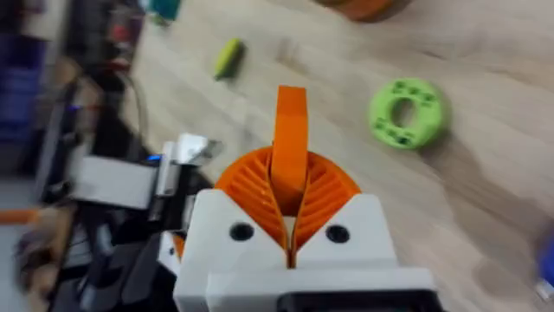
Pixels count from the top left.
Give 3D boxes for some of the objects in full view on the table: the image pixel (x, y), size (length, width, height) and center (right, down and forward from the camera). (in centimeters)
1. green ring: [429, 119], [8.8, 8.6, 2.1], [16.3, -5.0, 39.2] cm

